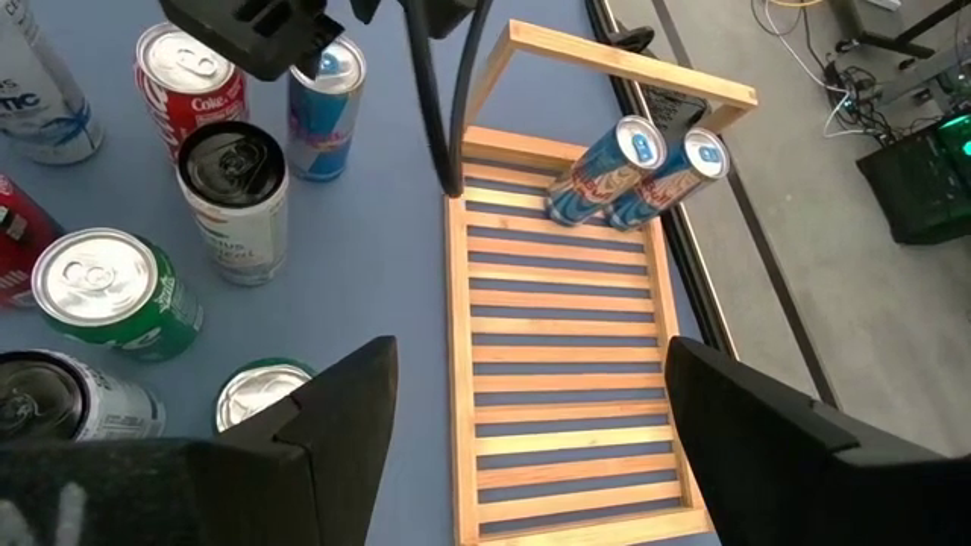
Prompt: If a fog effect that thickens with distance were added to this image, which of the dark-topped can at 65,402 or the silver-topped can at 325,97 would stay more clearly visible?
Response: the dark-topped can

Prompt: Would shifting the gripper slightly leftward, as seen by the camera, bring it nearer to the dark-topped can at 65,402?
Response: yes

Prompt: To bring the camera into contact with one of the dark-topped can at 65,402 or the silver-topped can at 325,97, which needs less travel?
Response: the dark-topped can

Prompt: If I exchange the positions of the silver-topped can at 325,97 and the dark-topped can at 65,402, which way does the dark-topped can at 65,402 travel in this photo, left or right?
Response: right

